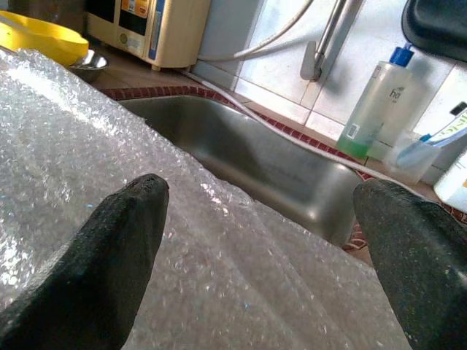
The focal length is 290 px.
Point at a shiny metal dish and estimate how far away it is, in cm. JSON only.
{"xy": [88, 68], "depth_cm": 41.8}
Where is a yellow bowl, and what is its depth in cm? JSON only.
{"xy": [57, 41], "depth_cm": 40.0}
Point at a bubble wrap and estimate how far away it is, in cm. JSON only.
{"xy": [244, 280], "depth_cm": 17.4}
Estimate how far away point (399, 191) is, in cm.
8.5
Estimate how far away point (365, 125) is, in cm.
52.2
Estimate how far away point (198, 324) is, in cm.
14.6
